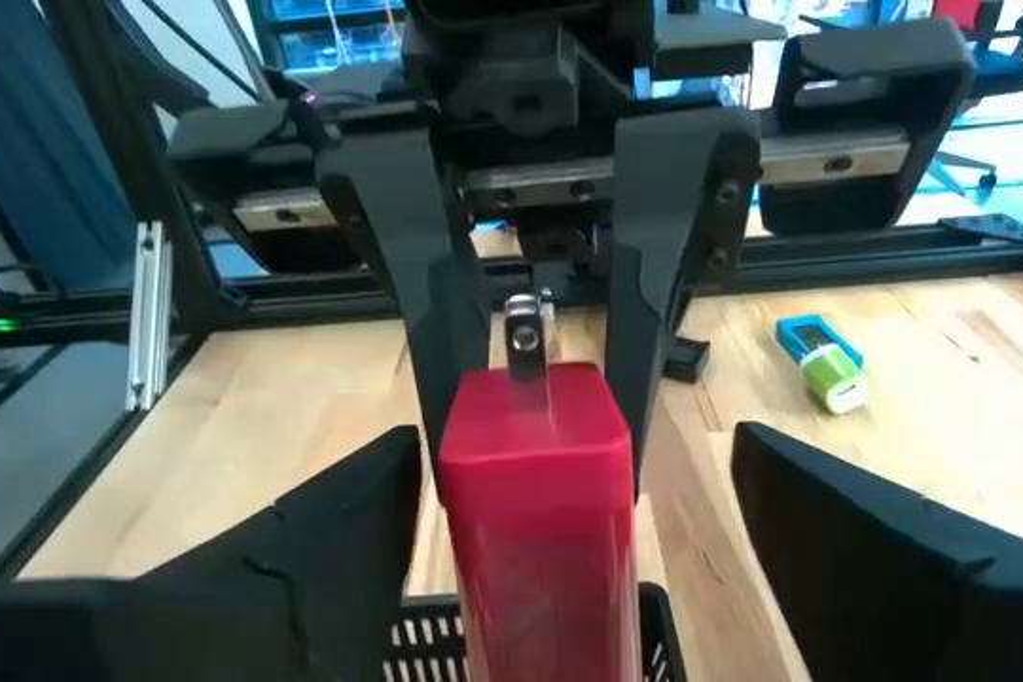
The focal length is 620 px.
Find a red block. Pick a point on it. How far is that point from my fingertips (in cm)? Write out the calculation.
Where the fingertips would meet: at (591, 445), depth ≈ 10.9 cm
Red block: at (533, 453), depth ≈ 8.1 cm
Ahead = object depth - fingertip depth = 8.1 - 10.9 = -2.8 cm
Right of the fingertips ≈ -1.0 cm
Down from the fingertips ≈ -0.4 cm
Total distance = √(ahead² + right² + down²) = √((-2.8)² + (-1.0)² + (-0.4)²) = 3.0 cm
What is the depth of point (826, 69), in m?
0.125
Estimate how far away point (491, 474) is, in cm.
8.1
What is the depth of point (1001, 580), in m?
0.056
